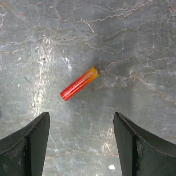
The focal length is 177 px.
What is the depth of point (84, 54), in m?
0.169
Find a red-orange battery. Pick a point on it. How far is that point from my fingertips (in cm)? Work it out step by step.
Where the fingertips would meet: at (81, 117), depth ≈ 14.9 cm
Red-orange battery: at (79, 83), depth ≈ 16.8 cm
Ahead = object depth − fingertip depth = 16.8 − 14.9 = 1.9 cm
Right of the fingertips ≈ -0.2 cm
Down from the fingertips ≈ -2.9 cm
Total distance = √(ahead² + right² + down²) = √(1.9² + (-0.2)² + (-2.9)²) = 3.5 cm
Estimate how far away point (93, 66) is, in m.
0.170
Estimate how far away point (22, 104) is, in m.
0.189
